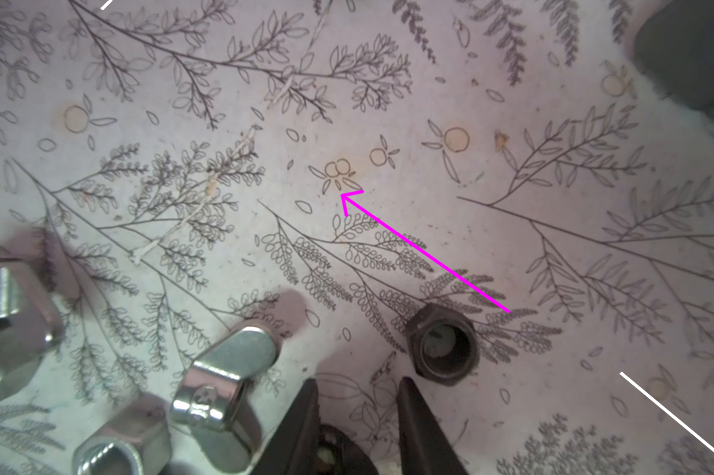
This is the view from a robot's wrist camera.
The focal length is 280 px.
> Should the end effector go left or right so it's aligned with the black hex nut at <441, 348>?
right
